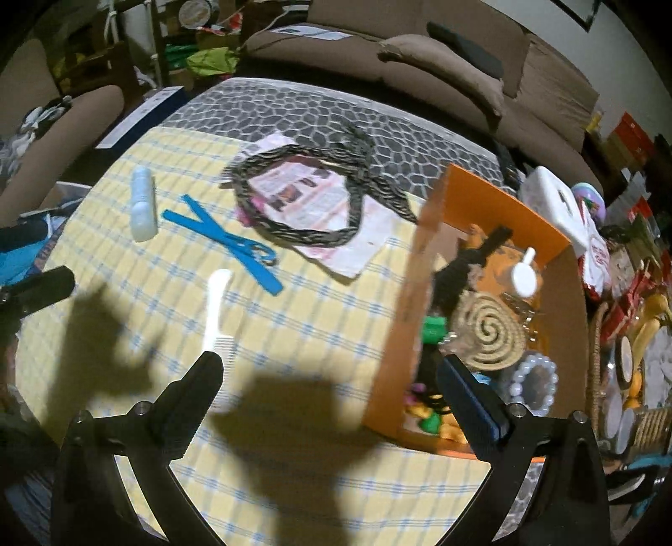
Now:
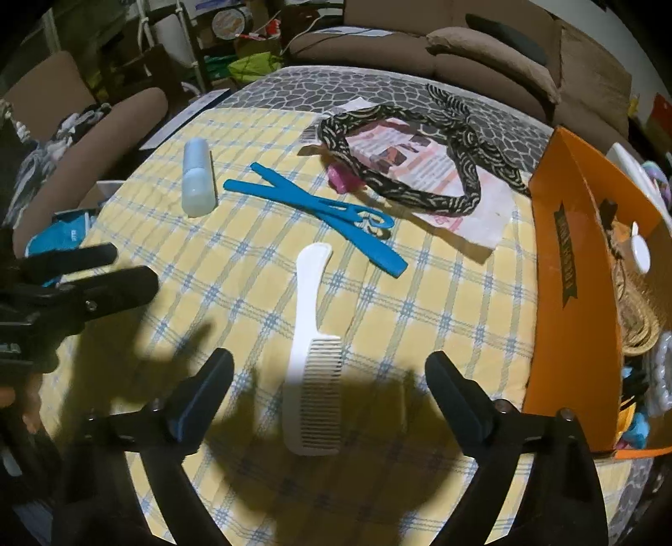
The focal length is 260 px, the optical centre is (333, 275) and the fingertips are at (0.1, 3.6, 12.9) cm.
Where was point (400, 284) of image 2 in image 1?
[277, 301]
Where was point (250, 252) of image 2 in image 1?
[178, 273]
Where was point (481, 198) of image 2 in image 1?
[360, 229]
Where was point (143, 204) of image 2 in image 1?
[101, 224]
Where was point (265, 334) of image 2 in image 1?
[187, 334]
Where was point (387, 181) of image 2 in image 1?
[272, 224]
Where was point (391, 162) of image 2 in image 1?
[286, 200]
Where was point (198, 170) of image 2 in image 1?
[143, 204]
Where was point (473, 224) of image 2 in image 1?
[344, 254]
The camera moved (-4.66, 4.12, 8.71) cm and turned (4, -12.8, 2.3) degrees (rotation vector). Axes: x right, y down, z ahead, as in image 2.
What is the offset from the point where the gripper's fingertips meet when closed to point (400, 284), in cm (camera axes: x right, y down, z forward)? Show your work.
In image 1: (277, 301)
Lens distortion: small
Corrected for the turn = (277, 301) rotated by (-4, 12.8, -2.3) degrees = (337, 320)
Shift in x = 337 − 400 = -63 px
Pixels from centre = 337 − 333 = 4 px
Depth = (focal length × move right − pixels from centre × move ahead) ÷ shift = (260 × (-4.66) − 4 × 8.71) ÷ (-63) = (-1211.6 − 34.84) ÷ (-63) = -1246.44 ÷ (-63) = 19.8 cm
Right of the camera ≈ 5.3 cm
Down from the camera ≈ 0.8 cm
From the fingertips = (right, down, depth) − fingertips = (5.3, 0.8, 19.8) − (0.1, 3.6, 12.9) = (5.2, -2.8, 6.9) cm
If I closed now, would that point be between the fingertips? no
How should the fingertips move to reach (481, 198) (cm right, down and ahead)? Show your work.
In image 1: (360, 229)
Lens distortion: too large to triangulate
Depth ≈ 22.7 cm
Right of the camera ≈ 15.3 cm
Down from the camera ≈ -8.0 cm
From the fingertips = (right, down, depth) − fingertips = (15.3, -8.0, 22.7) − (0.1, 3.6, 12.9) = (15.2, -11.6, 9.8) cm
If I closed now, would that point be between the fingertips? no
